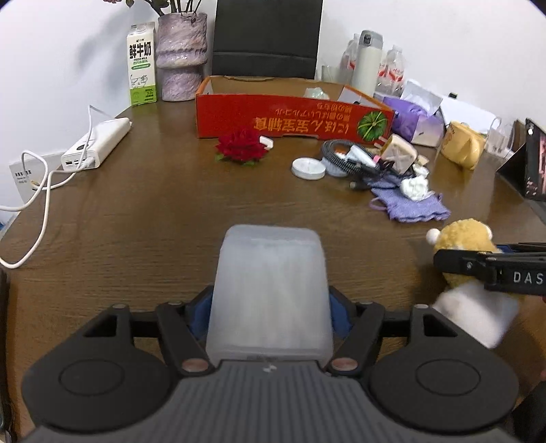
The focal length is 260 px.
Question: Would you say the spot at (356,379) is behind the spot at (72,254), depth-wise, from the camera's view? (Y/N)
Answer: N

Question: Is it more than 100 mm from the camera to the spot at (168,209)? (Y/N)
Answer: Y

Question: State how much farther from the camera the spot at (432,285) is than the spot at (227,330). Reply in plain English.
Answer: 88 mm behind.

Question: Work out whether the spot at (427,87) or the spot at (171,67) is the more distant one. Reply in plain English.
Answer: The spot at (427,87) is more distant.

Question: What is the distance between the spot at (432,285) and the spot at (427,87), measured point to point? Reply in plain English.
Answer: The distance is about 808 mm.

Question: How far is it from the spot at (168,209) over to the spot at (227,330)? Reply in plain English.
Answer: Looks like 172 mm.

